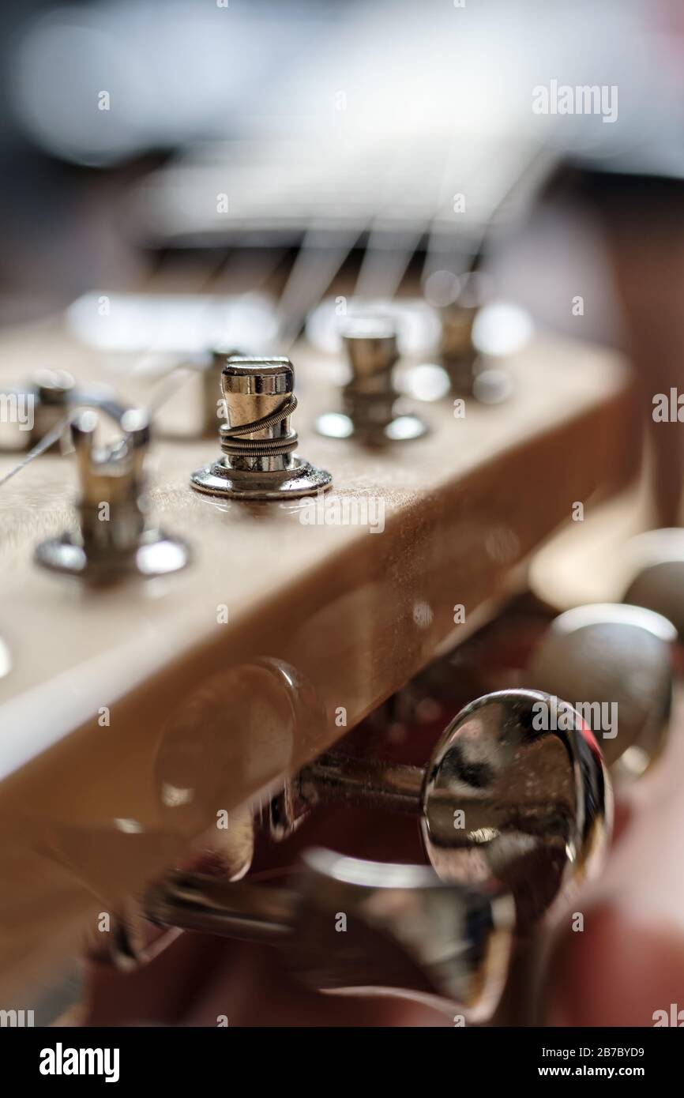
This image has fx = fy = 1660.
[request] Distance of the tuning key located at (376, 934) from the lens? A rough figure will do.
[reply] In camera coordinates, the tuning key located at (376, 934) has a depth of 117 millimetres.
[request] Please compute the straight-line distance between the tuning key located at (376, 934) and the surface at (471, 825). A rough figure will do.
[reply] Straight-line distance, the tuning key located at (376, 934) to the surface at (471, 825): 10 millimetres.
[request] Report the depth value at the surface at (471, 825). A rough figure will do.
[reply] The camera is separated from the surface at (471, 825) by 119 millimetres.
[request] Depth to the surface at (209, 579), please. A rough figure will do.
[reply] Along the camera's viewing axis, the surface at (209, 579) is 115 millimetres out.
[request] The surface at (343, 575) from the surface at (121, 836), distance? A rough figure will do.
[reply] The surface at (343, 575) and the surface at (121, 836) are 28 millimetres apart.
